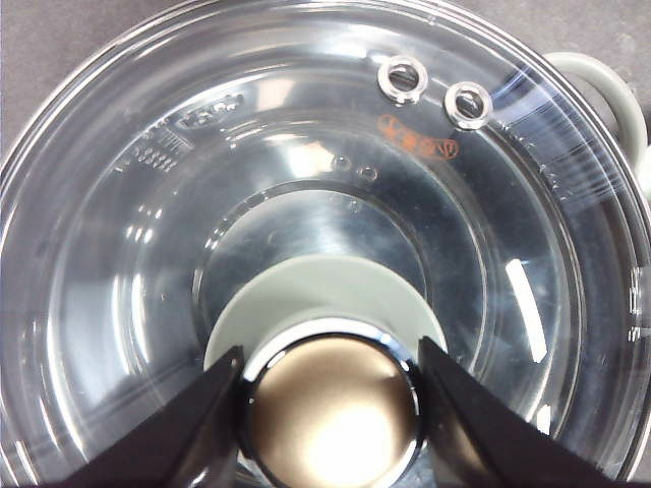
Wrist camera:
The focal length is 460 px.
Q: What depth does the camera see point <499, 220> at? [centimetres]
A: 22.8 cm
Q: depth from camera for point <569, 464>
[centimetres]
A: 7.2 cm
Q: How far is point <499, 220> away from point <569, 464>? [centimetres]
A: 16.9 cm
Q: does point <445, 381> sit further than 4.7 cm away from the lens
Answer yes or no.
A: yes
Q: Tell me how far into the scene point <199, 81> sits, measured from the camera. [centimetres]
A: 17.2 cm
Q: Which sits in front relative to the camera, point <30, 432> or point <539, 464>?
A: point <539, 464>
